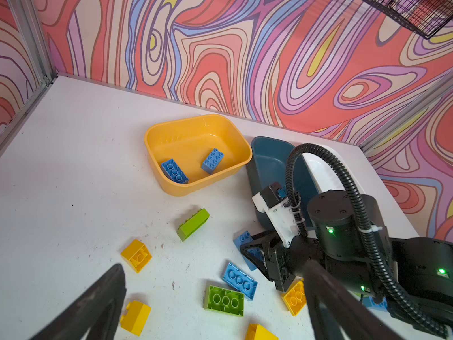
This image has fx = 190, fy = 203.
Prompt: If I put my fingers on the left side of the green brick located at <222, 300>, from the camera's view, are they between the green brick located at <222, 300> and the yellow lego located at <134, 320>?
Response: Yes

Prompt: Suppose a caption reads 'the green brick located at <222, 300> appears on the right side of the yellow lego located at <134, 320>'. Is the caption in error?
Response: No

Prompt: For a time-of-flight sensor at the lens, would the blue lego located at <211, 162> or the green brick located at <222, 300> return its echo later? Answer the green brick located at <222, 300> or the blue lego located at <211, 162>.
Response: The blue lego

Prompt: If the photo is cropped starting at the lower edge, would the blue lego located at <211, 162> be removed before the green brick located at <222, 300>?
Response: No

Prompt: If you cropped rows off the top of the photo one at a time, which of the green brick located at <222, 300> or the blue lego located at <211, 162> would disappear first?
Response: The blue lego

